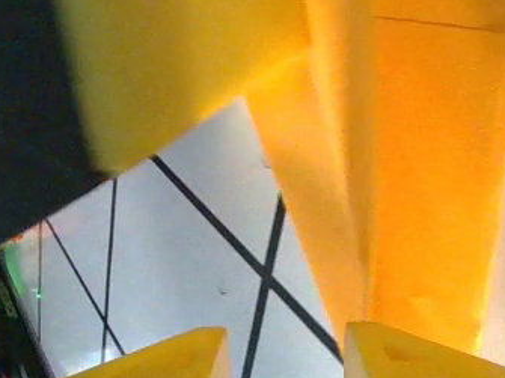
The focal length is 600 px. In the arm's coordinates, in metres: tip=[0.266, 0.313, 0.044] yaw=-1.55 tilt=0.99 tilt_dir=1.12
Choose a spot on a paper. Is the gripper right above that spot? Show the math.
Paper: at (437, 70)
Going straight down, the gripper lands at: (416, 310)
Error right in the picture ≈ 0.006 m
Error up in the picture ≈ 0.045 m
Picture right, in the arm's axes = (cos(yaw), sin(yaw)) = (cos(-1.55), sin(-1.55)) = (0.021, -1.000)
Picture up, in the arm's axes = (-sin(yaw), cos(yaw)) = (1.000, 0.021)
Move = error right · picture right + error up · picture up = 0.006 · (0.021, -1.000) + 0.045 · (1.000, 0.021) = (0.045, -0.005) m
Goal = tip + move = (0.266, 0.313) + (0.045, -0.005) = (0.311, 0.308) m
Distance to move = √(0.045² + (-0.005)²) = 0.045 m
Lined up (within 0.02 m)? 0.045 ≥ 0.02, so no
